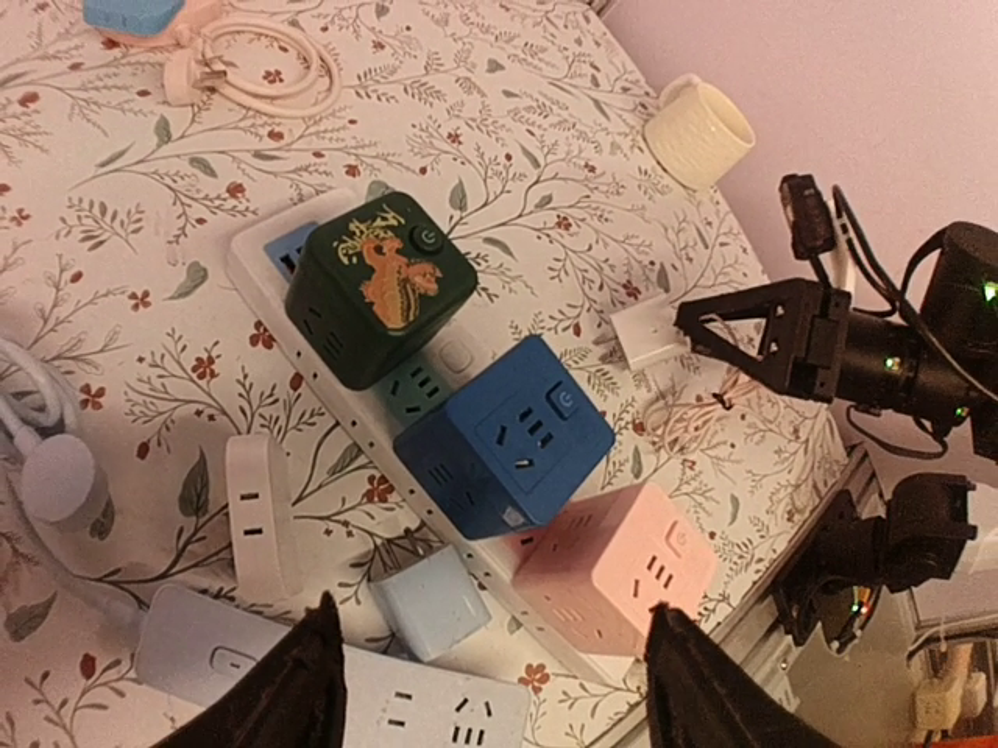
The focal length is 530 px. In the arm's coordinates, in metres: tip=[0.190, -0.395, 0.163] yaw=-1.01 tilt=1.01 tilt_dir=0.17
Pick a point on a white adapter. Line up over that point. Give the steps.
White adapter: pixel (258, 490)
Going straight down, the gripper lands at: (318, 612)
Gap right in the image ≈ -0.038 m
Gap up in the image ≈ 0.041 m
Image right, in the arm's axes = (cos(yaw), sin(yaw)) = (cos(-1.01), sin(-1.01)) = (0.532, -0.847)
Image up, in the arm's axes = (-sin(yaw), cos(yaw)) = (0.847, 0.532)
Move = gap right · image right + gap up · image up = -0.038 · (0.532, -0.847) + 0.041 · (0.847, 0.532) = (0.015, 0.054) m
Goal = tip + move = (0.190, -0.395) + (0.015, 0.054) = (0.205, -0.341) m
Length of the move = √(0.015² + 0.054²) = 0.056 m
Lined up before the move (within 0.02 m)? 0.056 ≥ 0.02, so no
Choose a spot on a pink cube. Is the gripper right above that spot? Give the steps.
Pink cube: pixel (621, 552)
Going straight down, the gripper lands at: (318, 612)
Gap right in the image ≈ 0.097 m
Gap up in the image ≈ 0.026 m
Image right, in the arm's axes = (cos(yaw), sin(yaw)) = (cos(-1.01), sin(-1.01)) = (0.532, -0.847)
Image up, in the arm's axes = (-sin(yaw), cos(yaw)) = (0.847, 0.532)
Move = gap right · image right + gap up · image up = 0.097 · (0.532, -0.847) + 0.026 · (0.847, 0.532) = (0.074, -0.068) m
Goal = tip + move = (0.190, -0.395) + (0.074, -0.068) = (0.264, -0.463) m
Length of the move = √(0.074² + (-0.068)²) = 0.100 m
Lined up (within 0.02 m)? 0.100 ≥ 0.02, so no
